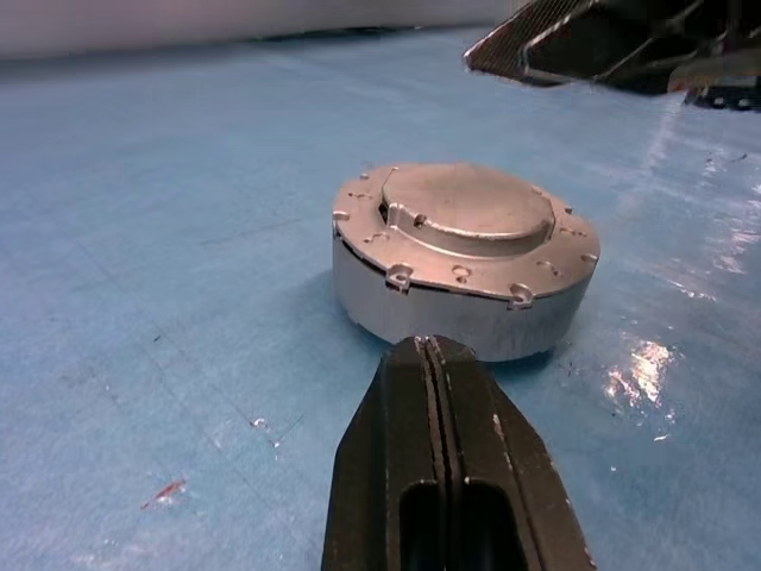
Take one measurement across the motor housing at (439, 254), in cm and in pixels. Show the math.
Physical size ~ 8.5 cm
Edges: (333, 235), (589, 283)
Size in pixels = sqrt((589 - 333)**2 + (283 - 235)**2) = 260 px
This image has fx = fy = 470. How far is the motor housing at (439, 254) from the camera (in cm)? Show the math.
Depth = focal length * physical size / size in pixels = 470 * 8.5 / 260 = 15.4 cm
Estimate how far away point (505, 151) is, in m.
0.333
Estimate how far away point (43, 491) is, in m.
0.113
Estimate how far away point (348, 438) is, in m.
0.072
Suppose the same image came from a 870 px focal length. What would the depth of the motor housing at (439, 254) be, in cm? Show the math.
Depth = focal length * physical size / size in pixels = 870 * 8.5 / 260 = 28.4 cm
